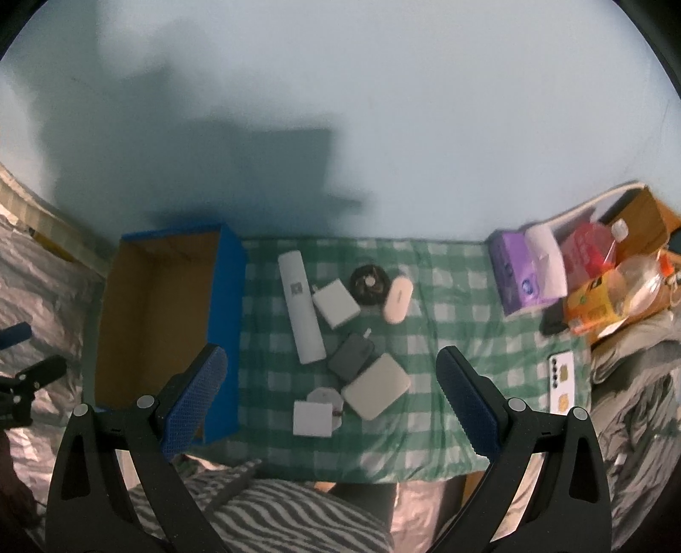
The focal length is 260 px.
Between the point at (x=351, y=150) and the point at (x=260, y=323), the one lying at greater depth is the point at (x=260, y=323).
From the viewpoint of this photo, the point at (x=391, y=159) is 28cm away.
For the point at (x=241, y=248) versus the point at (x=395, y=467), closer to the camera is the point at (x=395, y=467).
